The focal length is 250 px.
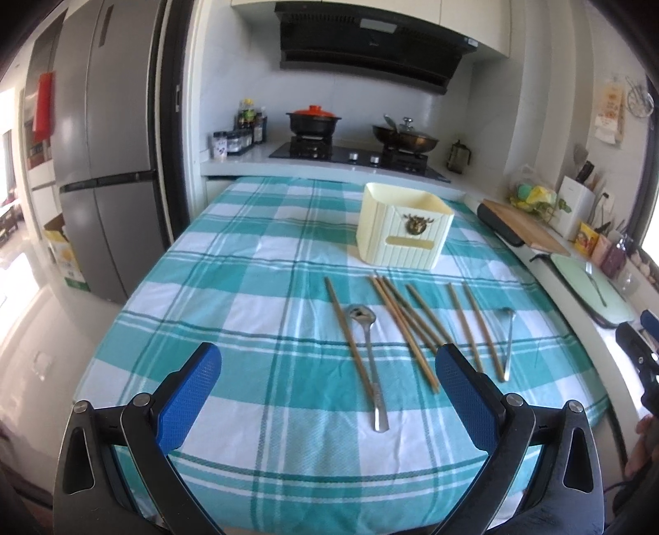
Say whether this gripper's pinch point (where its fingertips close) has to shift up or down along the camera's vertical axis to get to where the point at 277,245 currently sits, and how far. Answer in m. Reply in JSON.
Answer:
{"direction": "up", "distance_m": 0.087}

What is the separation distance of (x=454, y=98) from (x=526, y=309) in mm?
1316

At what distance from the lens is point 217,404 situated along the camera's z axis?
22.7cm

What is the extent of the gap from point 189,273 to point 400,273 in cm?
38.2

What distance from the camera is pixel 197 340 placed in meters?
0.292

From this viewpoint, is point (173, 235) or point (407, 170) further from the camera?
point (407, 170)

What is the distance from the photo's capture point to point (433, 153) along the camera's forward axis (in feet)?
4.239

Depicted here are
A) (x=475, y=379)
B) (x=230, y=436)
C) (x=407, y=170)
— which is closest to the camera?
(x=475, y=379)

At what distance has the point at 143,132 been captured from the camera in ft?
2.128

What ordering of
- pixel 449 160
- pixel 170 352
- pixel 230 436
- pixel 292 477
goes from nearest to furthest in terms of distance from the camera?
pixel 292 477
pixel 230 436
pixel 170 352
pixel 449 160

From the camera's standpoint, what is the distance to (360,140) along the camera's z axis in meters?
1.283

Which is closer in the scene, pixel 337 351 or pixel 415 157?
pixel 337 351

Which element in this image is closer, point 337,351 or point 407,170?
point 337,351

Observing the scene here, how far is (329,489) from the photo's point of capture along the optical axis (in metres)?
0.169

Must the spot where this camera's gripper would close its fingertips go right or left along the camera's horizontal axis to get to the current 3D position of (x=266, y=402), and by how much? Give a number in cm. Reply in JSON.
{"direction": "left", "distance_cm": 6.5}

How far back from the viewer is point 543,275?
1.520 feet

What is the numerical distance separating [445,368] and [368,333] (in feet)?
0.760

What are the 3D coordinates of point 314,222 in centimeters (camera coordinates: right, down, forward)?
(-3.1, -11.7, 59.1)

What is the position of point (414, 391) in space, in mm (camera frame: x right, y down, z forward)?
(104, 142, 268)

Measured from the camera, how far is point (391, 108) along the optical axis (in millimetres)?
1162

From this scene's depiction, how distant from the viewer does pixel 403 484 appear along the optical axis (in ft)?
0.567

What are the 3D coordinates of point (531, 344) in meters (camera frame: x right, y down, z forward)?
(0.363, 0.128, 0.333)

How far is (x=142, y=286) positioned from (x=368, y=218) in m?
0.421

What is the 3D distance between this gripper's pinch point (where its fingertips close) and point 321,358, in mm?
183

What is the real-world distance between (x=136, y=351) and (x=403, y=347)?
0.359 m

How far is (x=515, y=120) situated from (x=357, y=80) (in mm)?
826

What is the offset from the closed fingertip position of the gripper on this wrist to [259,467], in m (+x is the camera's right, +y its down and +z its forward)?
(-0.063, 0.147, 0.049)
